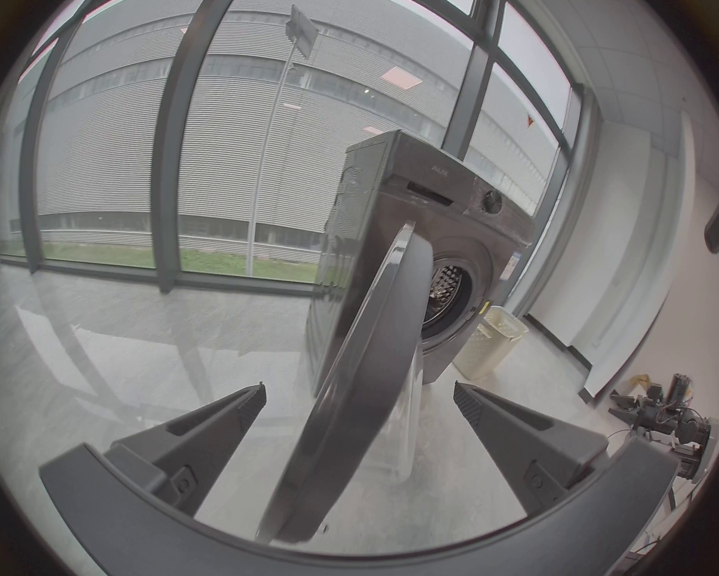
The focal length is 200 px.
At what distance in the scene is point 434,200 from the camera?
1.262ft

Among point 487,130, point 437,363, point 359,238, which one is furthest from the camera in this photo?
point 487,130

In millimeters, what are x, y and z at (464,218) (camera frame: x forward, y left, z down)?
(427, -249, -162)

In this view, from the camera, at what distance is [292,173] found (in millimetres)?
908

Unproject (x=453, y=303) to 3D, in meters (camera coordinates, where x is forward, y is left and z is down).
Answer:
(0.693, -0.342, 0.058)

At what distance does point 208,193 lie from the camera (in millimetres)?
811

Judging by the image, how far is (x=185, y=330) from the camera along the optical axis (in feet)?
2.351

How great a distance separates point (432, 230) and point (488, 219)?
0.571 feet

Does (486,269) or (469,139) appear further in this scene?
(469,139)

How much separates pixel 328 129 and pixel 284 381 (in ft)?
3.864

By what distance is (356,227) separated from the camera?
42.8 cm

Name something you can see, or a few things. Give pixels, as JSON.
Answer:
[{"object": "door", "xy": [364, 376]}]

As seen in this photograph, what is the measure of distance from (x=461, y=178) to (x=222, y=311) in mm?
1124

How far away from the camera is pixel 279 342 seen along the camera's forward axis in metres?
0.872

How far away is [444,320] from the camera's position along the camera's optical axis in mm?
697

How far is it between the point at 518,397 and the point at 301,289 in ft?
5.041

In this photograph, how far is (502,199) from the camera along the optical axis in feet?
1.381

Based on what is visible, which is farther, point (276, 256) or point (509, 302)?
point (509, 302)
